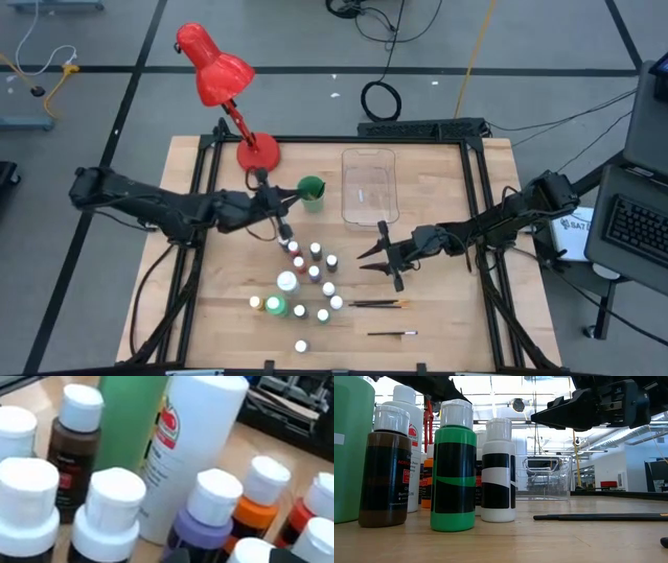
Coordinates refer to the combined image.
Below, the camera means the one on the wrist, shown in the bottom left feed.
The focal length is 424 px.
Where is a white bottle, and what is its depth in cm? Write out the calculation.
Location: (191, 422)
Edges: (158, 422), (224, 445)
Size in the image = √((224 - 158)² + (445 - 422)²) = 70 px
Actual size ≈ 4.7 cm
Depth = focal length · actual size / size in the image = 424 · 4.7 / 70 = 28.5 cm
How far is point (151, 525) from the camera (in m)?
0.320
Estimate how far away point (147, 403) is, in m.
0.310
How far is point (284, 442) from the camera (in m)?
0.576
